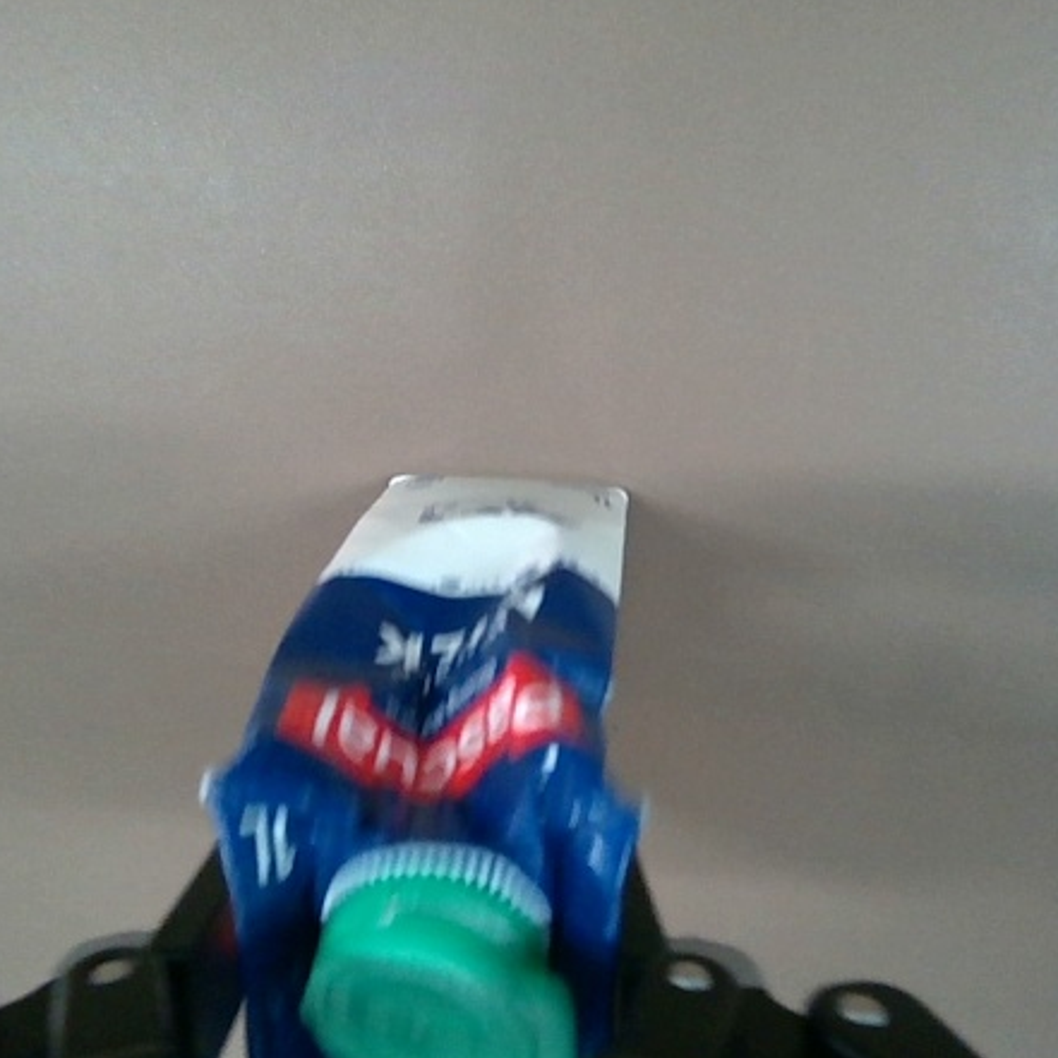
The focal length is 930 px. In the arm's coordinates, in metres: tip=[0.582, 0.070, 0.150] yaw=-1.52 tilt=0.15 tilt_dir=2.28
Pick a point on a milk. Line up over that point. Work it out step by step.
Milk: at (440, 740)
Where the gripper would land: (431, 890)
Error right in the picture ≈ 0.007 m
Error up in the picture ≈ 0.042 m
Picture right, in the arm's axes = (cos(yaw), sin(yaw)) = (cos(-1.52), sin(-1.52)) = (0.051, -0.999)
Picture up, in the arm's axes = (-sin(yaw), cos(yaw)) = (0.999, 0.051)
Move = error right · picture right + error up · picture up = 0.007 · (0.051, -0.999) + 0.042 · (0.999, 0.051) = (0.042, -0.005) m
Goal = tip + move = (0.582, 0.070) + (0.042, -0.005) = (0.624, 0.065) m
Distance to move = √(0.042² + (-0.005)²) = 0.042 m
Lined up before moving (within 0.02 m)? 0.042 ≥ 0.02, so no
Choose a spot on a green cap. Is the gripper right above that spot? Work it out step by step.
Green cap: at (440, 994)
Where the gripper would land: (431, 890)
Error right in the picture ≈ 0.011 m
Error up in the picture ≈ 0.020 m (measured in the arm's xy plane; from this camera angle, the point appears below the landing spot)
Picture right, in the arm's axes = (cos(yaw), sin(yaw)) = (cos(-1.52), sin(-1.52)) = (0.051, -0.999)
Picture up, in the arm's axes = (-sin(yaw), cos(yaw)) = (0.999, 0.051)
Move = error right · picture right + error up · picture up = 0.011 · (0.051, -0.999) + 0.020 · (0.999, 0.051) = (0.021, -0.010) m
Goal = tip + move = (0.582, 0.070) + (0.021, -0.010) = (0.603, 0.060) m
Distance to move = √(0.021² + (-0.010)²) = 0.023 m
Lined up (within 0.02 m)? 0.023 ≥ 0.02, so no
